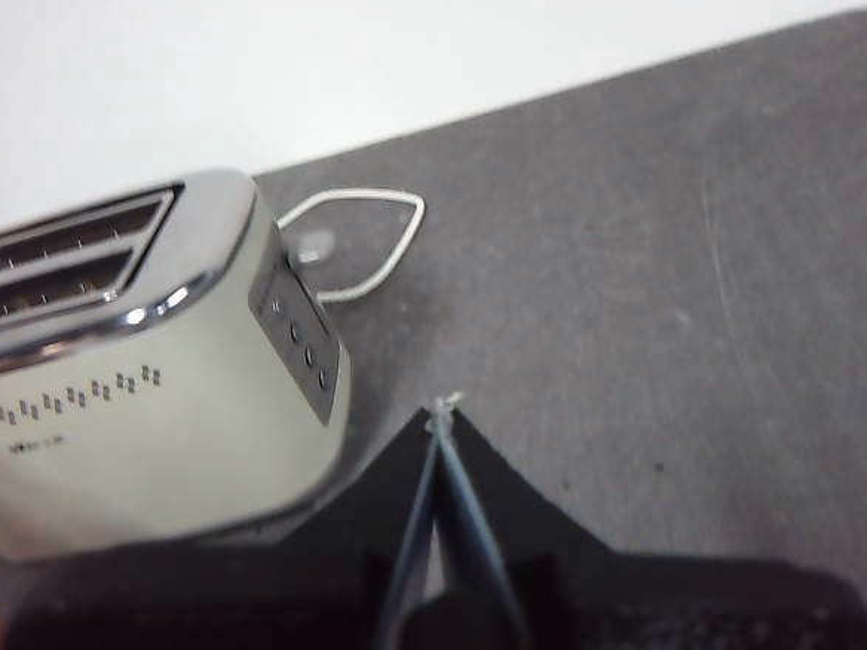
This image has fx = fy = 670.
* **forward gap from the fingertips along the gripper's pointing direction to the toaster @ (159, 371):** 17.4 cm.
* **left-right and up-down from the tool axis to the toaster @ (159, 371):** 14.0 cm left / 8.1 cm down.
